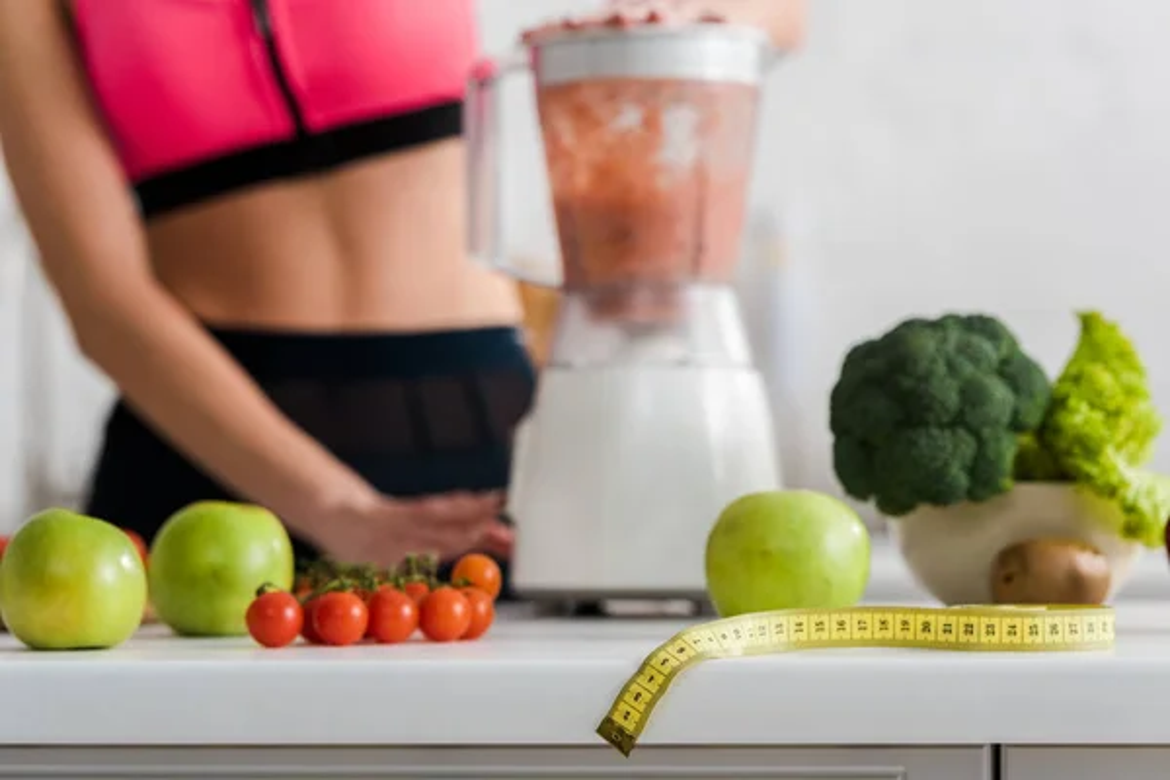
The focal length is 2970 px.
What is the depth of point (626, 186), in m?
1.847
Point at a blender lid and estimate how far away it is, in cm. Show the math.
Pixel: (652, 53)
Endpoints: (531, 53), (777, 51)
Size in the image = √((777 - 531)² + (53 - 51)²) = 246 px
Actual size ≈ 14.8 cm
Distance from the camera = focal length · actual size / size in the image = 2970 · 14.8 / 246 = 178.7 cm
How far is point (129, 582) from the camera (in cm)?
150.3
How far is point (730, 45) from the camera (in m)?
1.794
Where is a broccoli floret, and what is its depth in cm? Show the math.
Pixel: (933, 412)
Endpoints: (835, 470), (1028, 357)
Size in the image = √((1028 - 835)² + (470 - 357)²) = 224 px
Actual size ≈ 12.6 cm
Distance from the camera = focal length · actual size / size in the image = 2970 · 12.6 / 224 = 167.1 cm
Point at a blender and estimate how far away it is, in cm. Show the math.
Pixel: (634, 301)
Endpoints: (623, 599), (634, 26)
Size in the image = √((634 - 623)² + (599 - 26)²) = 573 px
Actual size ≈ 34.2 cm
Distance from the camera = focal length · actual size / size in the image = 2970 · 34.2 / 573 = 177.3 cm
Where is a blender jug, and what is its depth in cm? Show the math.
Pixel: (630, 158)
Endpoints: (584, 307), (673, 26)
Size in the image = √((673 - 584)² + (307 - 26)²) = 295 px
Actual size ≈ 18.3 cm
Distance from the camera = focal length · actual size / size in the image = 2970 · 18.3 / 295 = 184.2 cm
